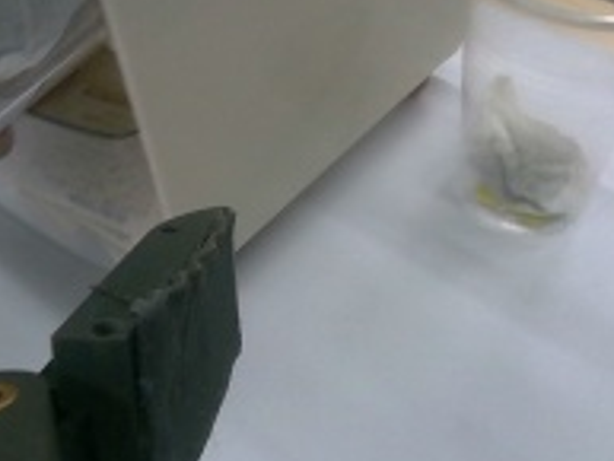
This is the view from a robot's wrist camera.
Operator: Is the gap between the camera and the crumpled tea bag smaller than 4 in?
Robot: no
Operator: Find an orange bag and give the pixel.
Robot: I don't see any orange bag in this image.
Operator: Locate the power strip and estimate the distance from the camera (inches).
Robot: I can't spot any power strip.
